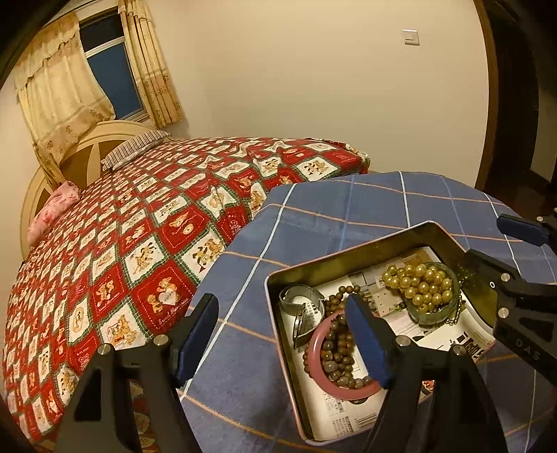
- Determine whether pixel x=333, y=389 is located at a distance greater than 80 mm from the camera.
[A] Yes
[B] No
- [A]
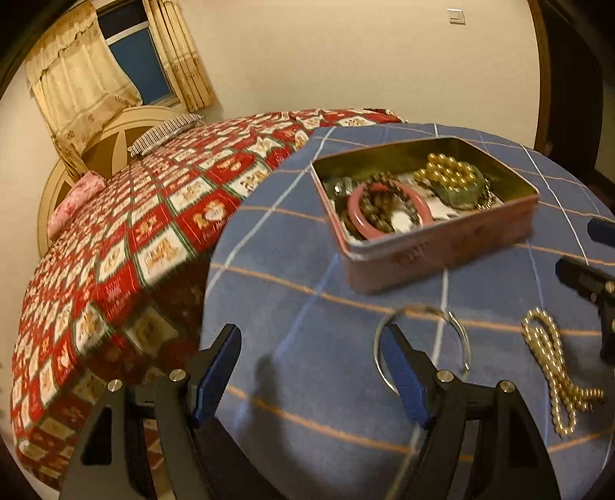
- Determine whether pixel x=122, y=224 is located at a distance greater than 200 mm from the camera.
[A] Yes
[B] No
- [A]
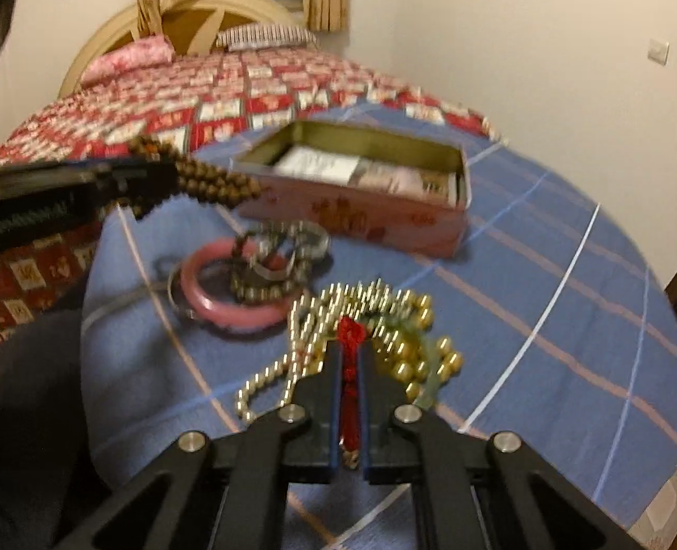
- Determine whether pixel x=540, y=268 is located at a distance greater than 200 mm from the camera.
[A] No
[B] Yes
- [B]
